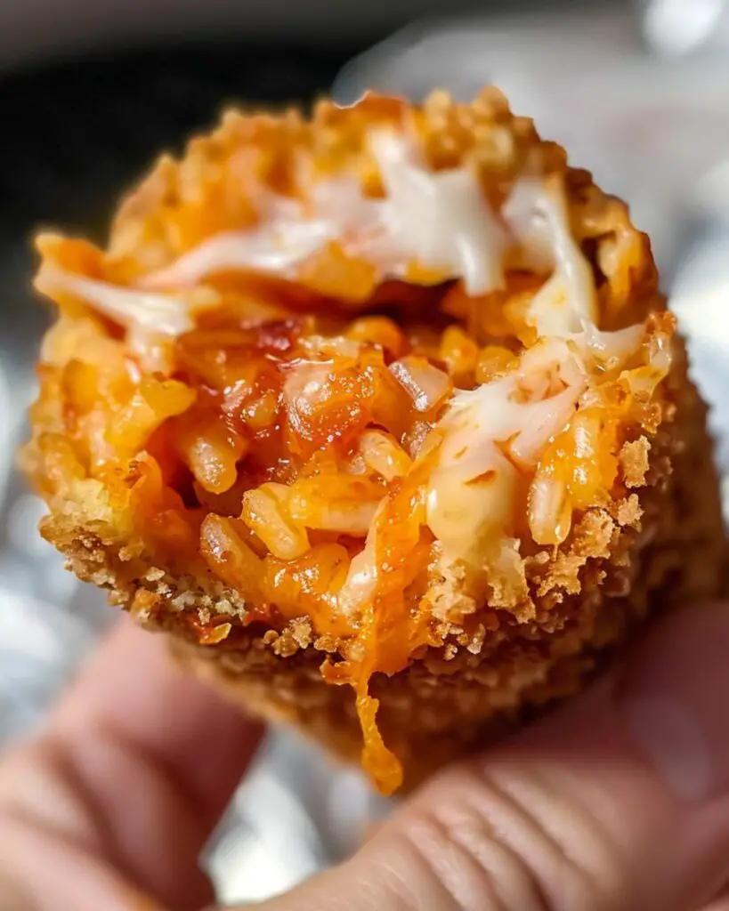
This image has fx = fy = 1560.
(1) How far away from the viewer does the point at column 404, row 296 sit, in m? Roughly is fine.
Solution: Approximately 0.13 m.
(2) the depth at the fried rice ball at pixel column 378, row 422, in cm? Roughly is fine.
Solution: Depth: 12 cm.
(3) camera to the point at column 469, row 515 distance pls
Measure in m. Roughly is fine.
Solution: I'd estimate 0.11 m.
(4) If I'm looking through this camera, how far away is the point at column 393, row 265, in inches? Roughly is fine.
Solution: It's about 5 in away.
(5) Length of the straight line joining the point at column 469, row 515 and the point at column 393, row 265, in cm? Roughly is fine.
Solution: ~3 cm
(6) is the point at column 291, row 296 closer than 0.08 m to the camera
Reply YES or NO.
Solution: NO.
